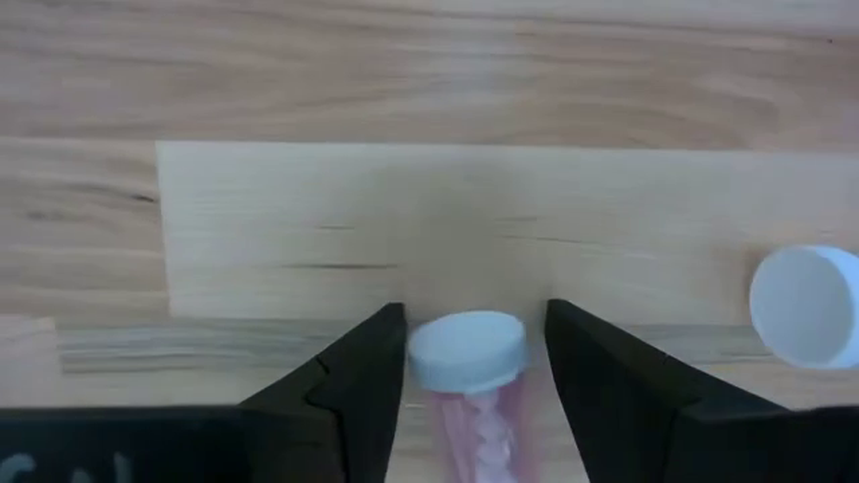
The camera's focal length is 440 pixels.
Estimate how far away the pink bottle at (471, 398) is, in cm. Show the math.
Physical size ≈ 2.5 cm
Opposite edges: (429, 402), (524, 395)
Apparent size = √((524 - 429)² + (402 - 395)²) = 95 px
Distance from the camera = focal length · physical size / apparent size = 440 · 2.5 / 95 = 11.6 cm
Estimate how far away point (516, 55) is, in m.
0.098
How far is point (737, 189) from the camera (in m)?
0.104
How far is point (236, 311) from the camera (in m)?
0.108
